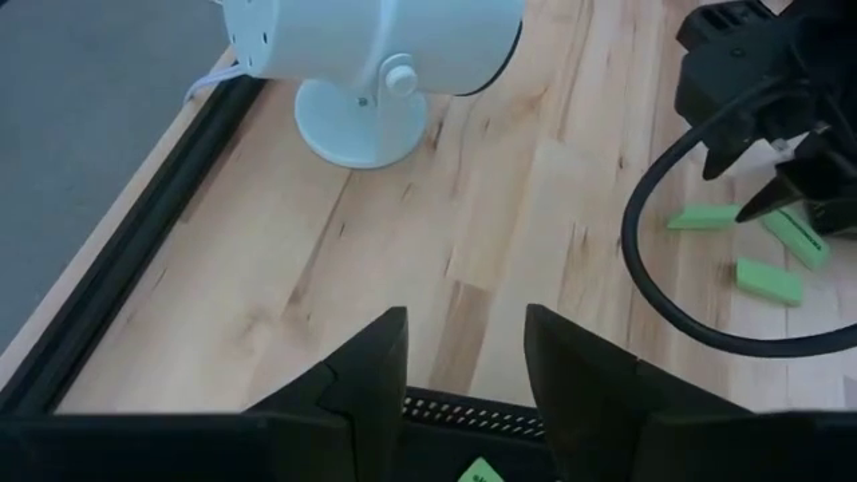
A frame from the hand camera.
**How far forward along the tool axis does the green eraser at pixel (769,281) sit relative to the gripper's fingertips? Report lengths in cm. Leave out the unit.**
21

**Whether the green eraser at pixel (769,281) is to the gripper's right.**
Yes

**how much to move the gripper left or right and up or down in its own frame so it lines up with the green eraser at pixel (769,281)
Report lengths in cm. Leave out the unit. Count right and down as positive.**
[25, 8]

